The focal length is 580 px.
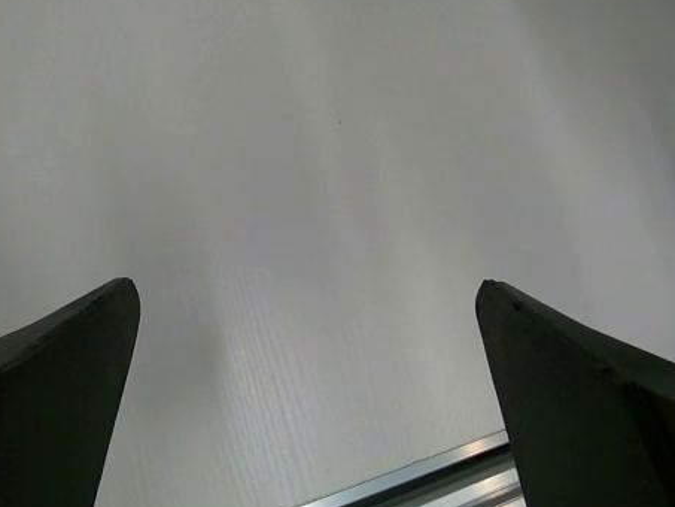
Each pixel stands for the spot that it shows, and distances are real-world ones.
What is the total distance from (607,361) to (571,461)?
0.02m

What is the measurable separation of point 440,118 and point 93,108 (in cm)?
22.3

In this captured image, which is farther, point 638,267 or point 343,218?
point 638,267

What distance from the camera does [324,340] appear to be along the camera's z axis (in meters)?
0.34

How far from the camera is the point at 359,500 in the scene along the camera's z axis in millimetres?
338

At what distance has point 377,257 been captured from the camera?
1.198ft

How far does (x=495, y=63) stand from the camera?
16.61 inches

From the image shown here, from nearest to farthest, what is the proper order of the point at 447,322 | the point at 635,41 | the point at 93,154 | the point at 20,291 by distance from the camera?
the point at 20,291
the point at 93,154
the point at 447,322
the point at 635,41

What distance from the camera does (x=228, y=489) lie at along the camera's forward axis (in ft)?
1.03

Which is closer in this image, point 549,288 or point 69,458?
point 69,458

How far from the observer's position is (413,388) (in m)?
0.36

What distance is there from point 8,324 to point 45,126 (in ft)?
0.35

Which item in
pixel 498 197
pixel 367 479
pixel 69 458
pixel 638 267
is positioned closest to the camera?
pixel 69 458

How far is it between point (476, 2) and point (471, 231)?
17.6cm

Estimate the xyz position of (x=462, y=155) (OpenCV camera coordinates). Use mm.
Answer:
(86, -67, 399)

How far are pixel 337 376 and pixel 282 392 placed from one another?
34 millimetres

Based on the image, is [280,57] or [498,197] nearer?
[280,57]

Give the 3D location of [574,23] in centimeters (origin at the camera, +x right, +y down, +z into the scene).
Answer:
(18.8, -18.3, 45.5)

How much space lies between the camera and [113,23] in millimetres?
332

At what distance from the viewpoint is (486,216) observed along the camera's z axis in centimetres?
39.7

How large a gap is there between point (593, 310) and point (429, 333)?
13.1 centimetres

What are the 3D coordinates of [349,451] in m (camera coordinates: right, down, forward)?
(0.007, 0.113, 0.340)

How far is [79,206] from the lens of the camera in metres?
0.31
